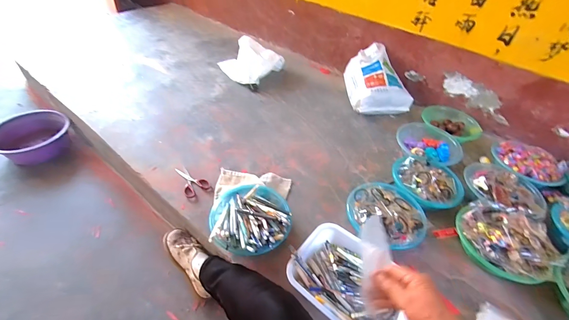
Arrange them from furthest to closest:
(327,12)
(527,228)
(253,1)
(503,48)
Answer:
(253,1) → (327,12) → (503,48) → (527,228)

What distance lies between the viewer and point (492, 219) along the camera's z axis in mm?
803

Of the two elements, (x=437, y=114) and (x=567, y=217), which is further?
(x=437, y=114)

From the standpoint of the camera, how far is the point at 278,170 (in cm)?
99.6

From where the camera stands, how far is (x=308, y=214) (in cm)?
88.5

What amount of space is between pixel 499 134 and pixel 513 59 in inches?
13.53

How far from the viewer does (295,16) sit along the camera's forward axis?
5.362ft

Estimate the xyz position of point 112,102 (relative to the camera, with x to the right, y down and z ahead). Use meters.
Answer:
(-0.804, -0.268, 1.263)

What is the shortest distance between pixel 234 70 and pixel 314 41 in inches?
21.73

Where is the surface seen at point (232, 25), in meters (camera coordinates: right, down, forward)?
(-0.378, -0.976, 1.967)

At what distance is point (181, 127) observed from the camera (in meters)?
1.134

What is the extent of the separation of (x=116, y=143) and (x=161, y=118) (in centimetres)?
21.4

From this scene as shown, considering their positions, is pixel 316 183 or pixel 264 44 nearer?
pixel 316 183

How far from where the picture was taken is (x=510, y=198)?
0.901 meters

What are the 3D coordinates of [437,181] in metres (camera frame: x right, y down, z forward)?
(0.515, 0.071, 0.909)

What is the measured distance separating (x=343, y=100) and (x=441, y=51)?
48.7 cm

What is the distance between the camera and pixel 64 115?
1244mm

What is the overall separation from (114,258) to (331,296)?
2.379 ft

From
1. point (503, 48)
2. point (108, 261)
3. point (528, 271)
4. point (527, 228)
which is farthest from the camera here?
point (503, 48)

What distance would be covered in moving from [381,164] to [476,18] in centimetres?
72.2

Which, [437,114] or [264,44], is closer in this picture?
[437,114]

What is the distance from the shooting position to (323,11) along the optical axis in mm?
1508

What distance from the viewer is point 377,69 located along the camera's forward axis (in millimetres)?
1284
